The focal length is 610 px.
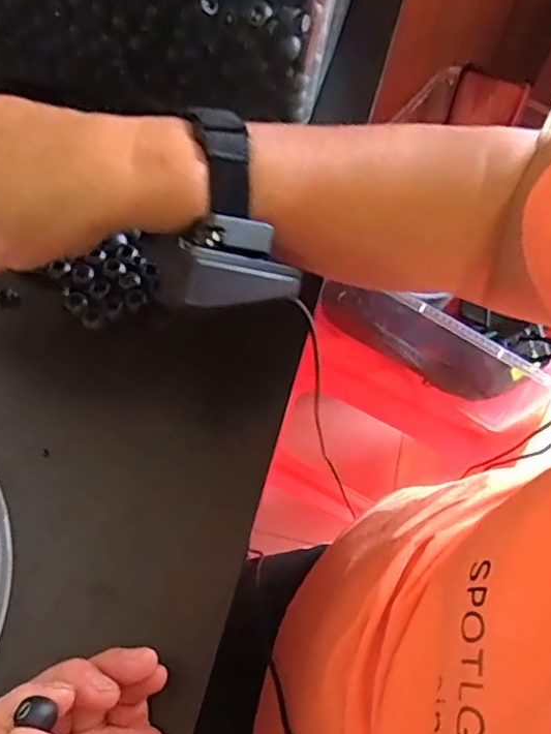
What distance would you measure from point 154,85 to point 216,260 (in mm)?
211

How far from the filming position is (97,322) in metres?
0.371

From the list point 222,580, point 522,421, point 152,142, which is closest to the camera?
point 152,142

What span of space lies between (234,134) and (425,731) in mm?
274

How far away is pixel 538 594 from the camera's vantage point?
0.689ft

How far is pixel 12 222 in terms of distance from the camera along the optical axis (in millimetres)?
292

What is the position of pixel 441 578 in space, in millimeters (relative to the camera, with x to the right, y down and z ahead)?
(73, 97, 265)

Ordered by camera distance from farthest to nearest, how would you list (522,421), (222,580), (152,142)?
(522,421), (222,580), (152,142)

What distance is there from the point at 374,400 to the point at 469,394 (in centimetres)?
10.4

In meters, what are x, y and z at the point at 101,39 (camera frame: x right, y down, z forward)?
(-0.113, -0.202, 0.421)

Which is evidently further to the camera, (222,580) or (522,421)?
(522,421)

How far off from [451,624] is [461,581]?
0.018 m

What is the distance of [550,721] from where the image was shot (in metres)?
0.185

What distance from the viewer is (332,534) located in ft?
3.343

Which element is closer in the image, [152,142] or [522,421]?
[152,142]

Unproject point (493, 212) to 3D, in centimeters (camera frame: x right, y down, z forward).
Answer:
(10.8, -7.2, 32.8)

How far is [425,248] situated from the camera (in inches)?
13.50

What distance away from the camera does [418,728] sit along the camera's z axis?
23.7 cm

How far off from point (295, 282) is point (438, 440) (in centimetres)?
43.2

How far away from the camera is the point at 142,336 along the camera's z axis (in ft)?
1.249

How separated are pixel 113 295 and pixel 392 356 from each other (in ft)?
1.246

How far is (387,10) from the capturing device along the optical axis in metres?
0.522
